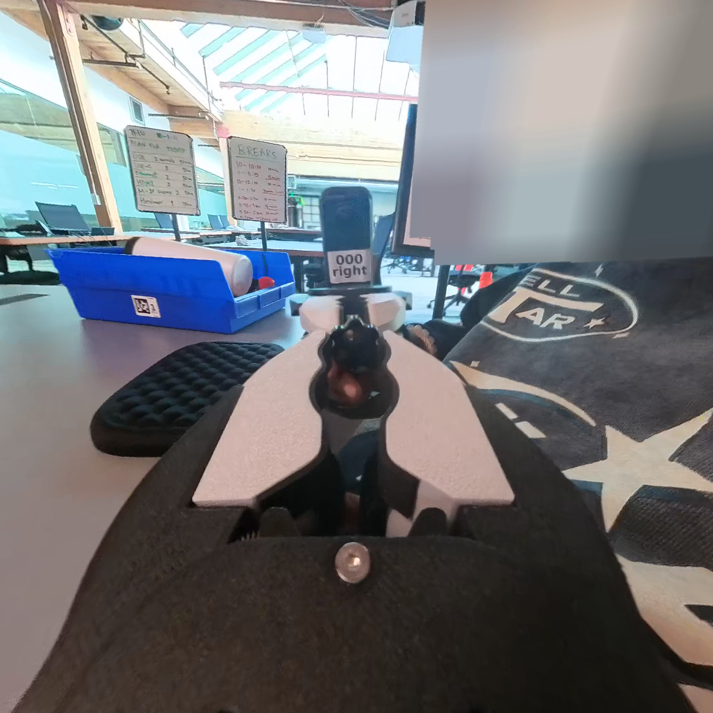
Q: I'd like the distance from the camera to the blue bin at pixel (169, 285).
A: 16.1 inches
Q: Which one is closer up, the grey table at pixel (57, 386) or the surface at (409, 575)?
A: the surface at (409, 575)
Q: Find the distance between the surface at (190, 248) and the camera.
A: 19.9 inches
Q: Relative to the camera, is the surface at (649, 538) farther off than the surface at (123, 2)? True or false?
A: false
